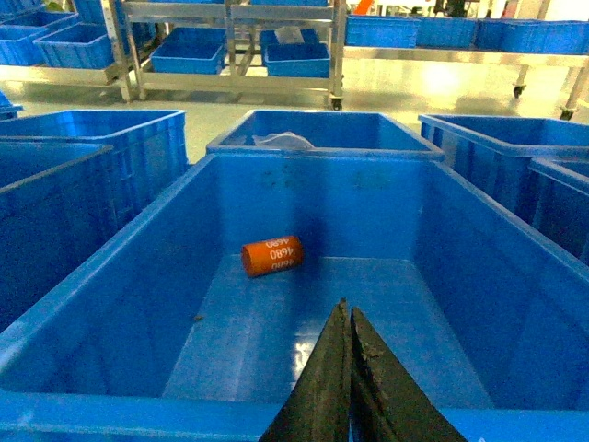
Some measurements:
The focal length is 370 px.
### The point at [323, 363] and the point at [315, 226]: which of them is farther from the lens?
The point at [315, 226] sits farther back.

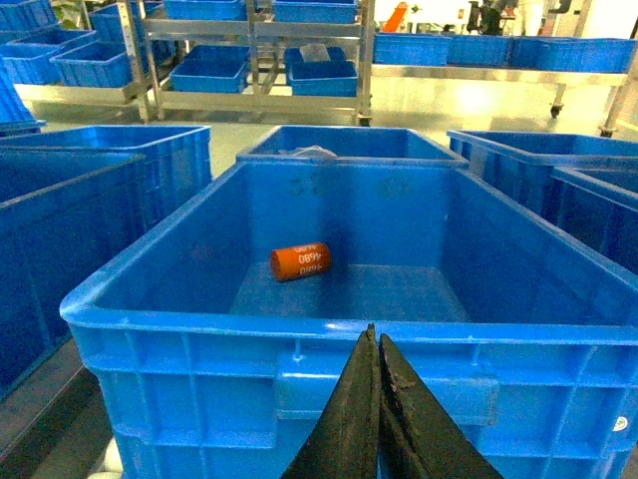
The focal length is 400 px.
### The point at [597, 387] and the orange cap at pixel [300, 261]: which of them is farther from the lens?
The orange cap at pixel [300, 261] sits farther back.

